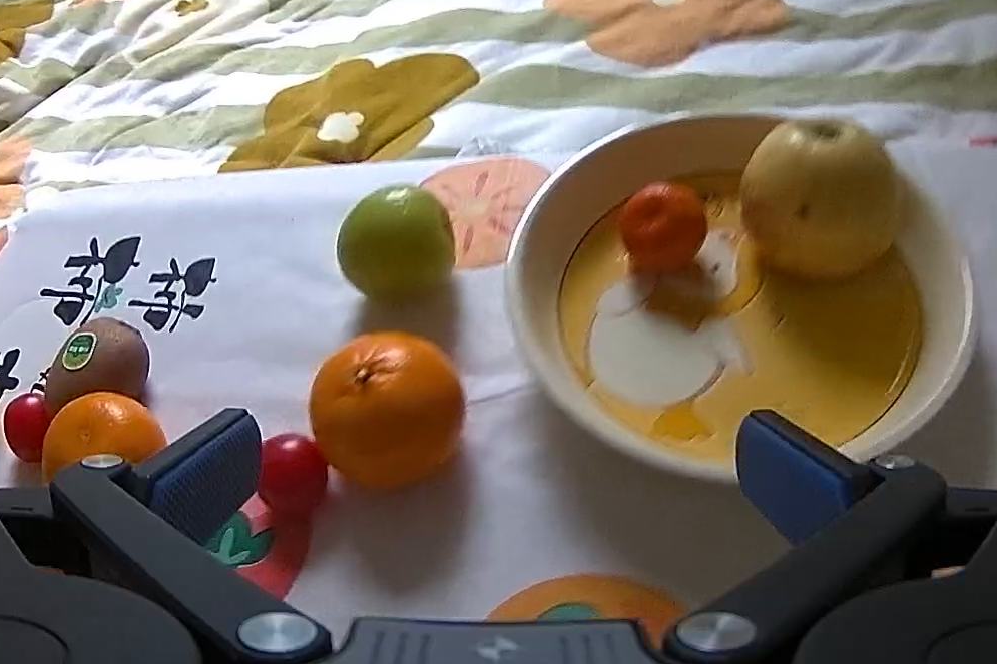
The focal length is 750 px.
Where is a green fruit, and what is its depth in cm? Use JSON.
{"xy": [397, 244], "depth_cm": 33.1}
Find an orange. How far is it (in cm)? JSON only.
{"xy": [386, 403], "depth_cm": 26.4}
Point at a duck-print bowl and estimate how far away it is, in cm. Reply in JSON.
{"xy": [659, 367], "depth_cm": 30.0}
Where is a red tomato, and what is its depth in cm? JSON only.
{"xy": [292, 462], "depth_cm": 27.6}
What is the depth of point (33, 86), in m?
1.009
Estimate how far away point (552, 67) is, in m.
0.789
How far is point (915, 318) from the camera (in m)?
0.286
